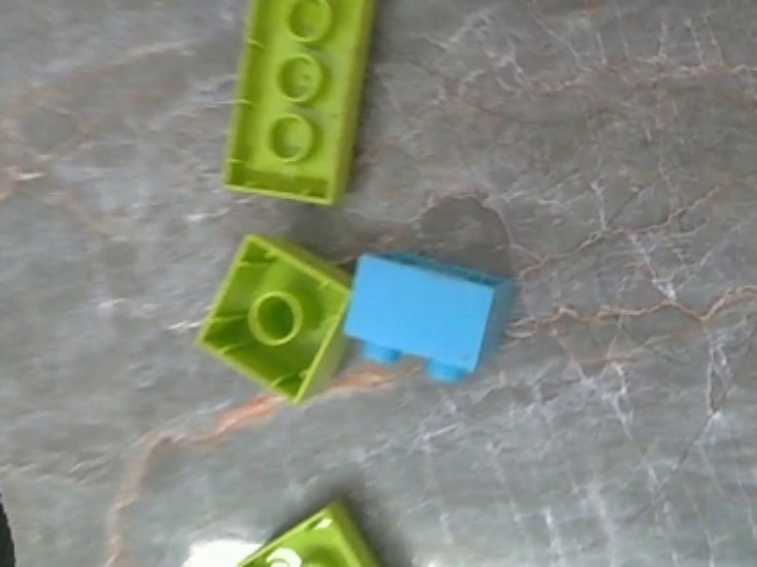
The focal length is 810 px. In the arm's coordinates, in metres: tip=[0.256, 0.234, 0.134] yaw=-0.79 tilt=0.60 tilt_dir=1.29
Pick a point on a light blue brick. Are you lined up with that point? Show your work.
Light blue brick: pixel (429, 313)
Going straight down, the gripper lands at: (543, 384)
Error right in the picture ≈ -0.021 m
Error up in the picture ≈ 0.018 m
Picture right, in the arm's axes = (cos(yaw), sin(yaw)) = (cos(-0.79), sin(-0.79)) = (0.704, -0.710)
Picture up, in the arm's axes = (-sin(yaw), cos(yaw)) = (0.710, 0.704)
Move = error right × picture right + error up × picture up = -0.021 × (0.704, -0.710) + 0.018 × (0.710, 0.704) = (-0.002, 0.028) m
Target = tip + move = (0.256, 0.234) + (-0.002, 0.028) = (0.254, 0.262) m
Length of the move = √((-0.002)² + 0.028²) = 0.028 m
Lined up (within 0.02 m)? 0.028 ≥ 0.02, so no
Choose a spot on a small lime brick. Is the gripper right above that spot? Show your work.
Small lime brick: pixel (276, 317)
Going straight down, the gripper lands at: (543, 384)
Error right in the picture ≈ -0.066 m
Error up in the picture ≈ 0.016 m
Picture right, in the arm's axes = (cos(yaw), sin(yaw)) = (cos(-0.79), sin(-0.79)) = (0.704, -0.710)
Picture up, in the arm's axes = (-sin(yaw), cos(yaw)) = (0.710, 0.704)
Move = error right × picture right + error up × picture up = -0.066 × (0.704, -0.710) + 0.016 × (0.710, 0.704) = (-0.035, 0.058) m
Target = tip + move = (0.256, 0.234) + (-0.035, 0.058) = (0.221, 0.292) m
Length of the move = √((-0.035)² + 0.058²) = 0.068 m
Lined up (within 0.02 m)? 0.068 ≥ 0.02, so no
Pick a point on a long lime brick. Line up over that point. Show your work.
Long lime brick: pixel (300, 75)
Going straight down, the gripper lands at: (543, 384)
Error right in the picture ≈ -0.063 m
Error up in the picture ≈ 0.080 m
Picture right, in the arm's axes = (cos(yaw), sin(yaw)) = (cos(-0.79), sin(-0.79)) = (0.704, -0.710)
Picture up, in the arm's axes = (-sin(yaw), cos(yaw)) = (0.710, 0.704)
Move = error right × picture right + error up × picture up = -0.063 × (0.704, -0.710) + 0.080 × (0.710, 0.704) = (0.012, 0.101) m
Target = tip + move = (0.256, 0.234) + (0.012, 0.101) = (0.268, 0.335) m
Length of the move = √(0.012² + 0.101²) = 0.102 m
Lined up before the move (within 0.02 m)? 0.102 ≥ 0.02, so no
